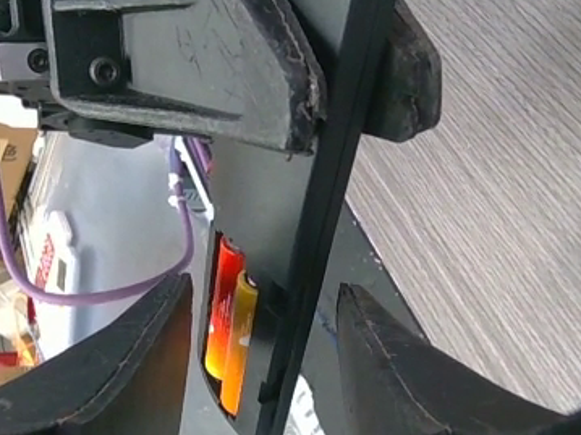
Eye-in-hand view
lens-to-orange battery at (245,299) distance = 14cm
